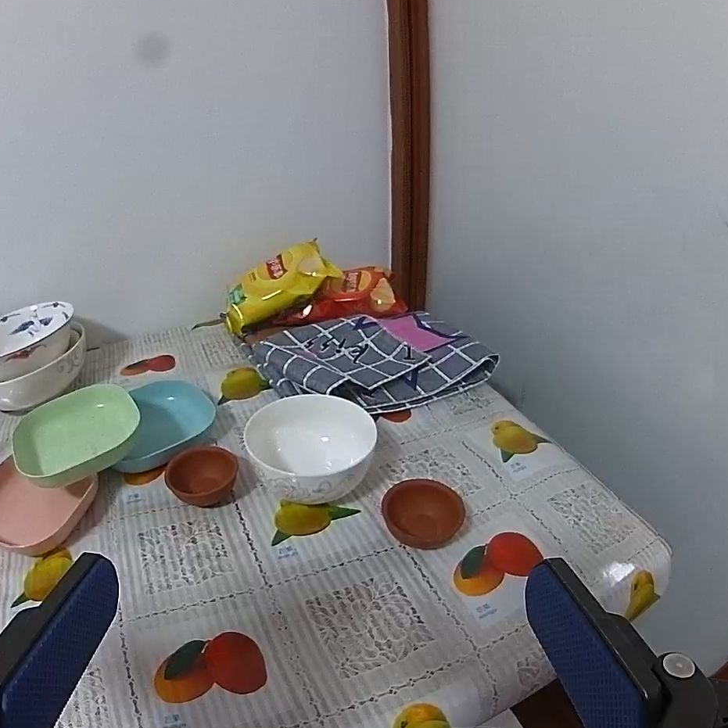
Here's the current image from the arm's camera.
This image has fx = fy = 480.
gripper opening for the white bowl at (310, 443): 11.7cm
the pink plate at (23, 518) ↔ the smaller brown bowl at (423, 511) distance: 39.5cm
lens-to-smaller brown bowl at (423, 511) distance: 41.7cm
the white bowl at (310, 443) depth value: 47.7cm
